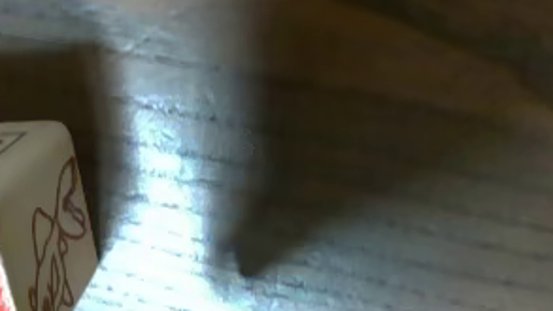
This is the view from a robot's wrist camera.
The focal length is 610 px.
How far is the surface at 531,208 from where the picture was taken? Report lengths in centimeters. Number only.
10.0

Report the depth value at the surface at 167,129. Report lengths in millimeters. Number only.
98

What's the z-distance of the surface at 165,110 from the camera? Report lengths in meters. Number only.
0.097

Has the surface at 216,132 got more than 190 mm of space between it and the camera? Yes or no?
No.

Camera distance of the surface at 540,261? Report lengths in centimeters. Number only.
10.3

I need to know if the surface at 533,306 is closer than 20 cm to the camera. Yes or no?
Yes.

